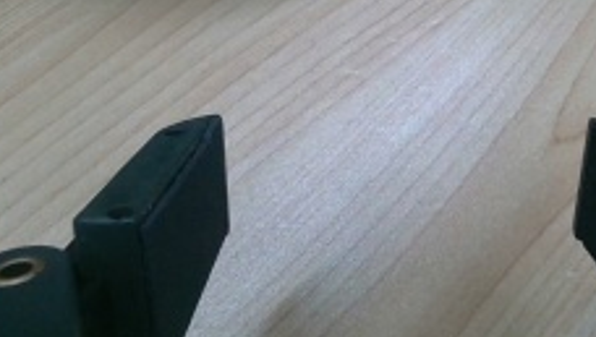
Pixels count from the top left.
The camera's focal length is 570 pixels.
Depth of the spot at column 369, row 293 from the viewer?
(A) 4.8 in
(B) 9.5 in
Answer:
A
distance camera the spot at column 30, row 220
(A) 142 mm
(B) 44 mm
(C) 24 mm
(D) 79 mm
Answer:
A
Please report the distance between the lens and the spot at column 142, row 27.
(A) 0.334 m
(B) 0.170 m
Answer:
B
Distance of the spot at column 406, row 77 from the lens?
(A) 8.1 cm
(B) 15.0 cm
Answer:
B
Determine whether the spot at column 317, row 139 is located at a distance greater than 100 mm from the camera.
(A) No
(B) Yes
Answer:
B
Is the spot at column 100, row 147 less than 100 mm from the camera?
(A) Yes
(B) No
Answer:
B
